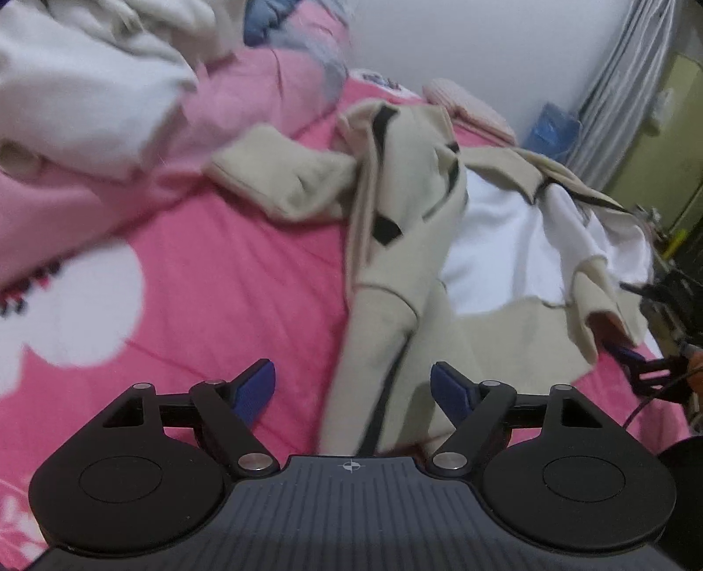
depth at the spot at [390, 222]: 21 centimetres
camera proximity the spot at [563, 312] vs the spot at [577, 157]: the spot at [563, 312]
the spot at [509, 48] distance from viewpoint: 120 centimetres
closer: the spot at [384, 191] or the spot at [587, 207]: the spot at [384, 191]
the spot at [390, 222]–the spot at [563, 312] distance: 22 centimetres
